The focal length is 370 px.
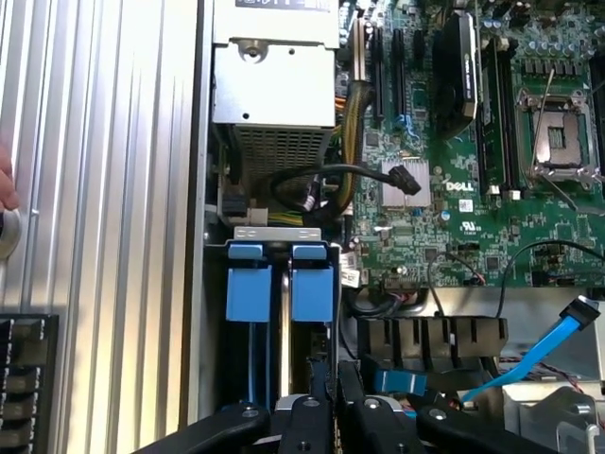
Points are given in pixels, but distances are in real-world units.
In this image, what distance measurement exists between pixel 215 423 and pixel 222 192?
0.139 m

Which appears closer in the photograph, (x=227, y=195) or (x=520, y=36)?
(x=227, y=195)

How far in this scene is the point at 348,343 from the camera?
12.86 inches

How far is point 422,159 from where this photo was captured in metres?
0.340

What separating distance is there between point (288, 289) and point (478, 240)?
0.749 ft

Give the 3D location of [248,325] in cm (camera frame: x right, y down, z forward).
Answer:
(-3.0, 5.3, 21.0)

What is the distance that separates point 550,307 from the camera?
1.164 ft

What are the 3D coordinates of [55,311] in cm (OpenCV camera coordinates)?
(-22.0, 7.2, 32.9)

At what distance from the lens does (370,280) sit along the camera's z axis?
33.2 cm

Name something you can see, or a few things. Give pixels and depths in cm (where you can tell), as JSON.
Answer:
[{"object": "green motherboard", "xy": [454, 169], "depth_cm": 35.2}, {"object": "flat light-blue data cable", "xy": [539, 356]}]

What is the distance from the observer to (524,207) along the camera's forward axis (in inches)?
13.88

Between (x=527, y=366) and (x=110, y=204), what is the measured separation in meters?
0.353

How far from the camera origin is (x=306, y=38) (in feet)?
0.642

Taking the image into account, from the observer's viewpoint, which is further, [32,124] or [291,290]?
[32,124]

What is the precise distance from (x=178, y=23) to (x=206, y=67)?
0.242 m

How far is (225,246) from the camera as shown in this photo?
19.0 cm

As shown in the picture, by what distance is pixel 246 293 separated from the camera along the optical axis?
187mm

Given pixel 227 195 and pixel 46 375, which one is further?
pixel 46 375
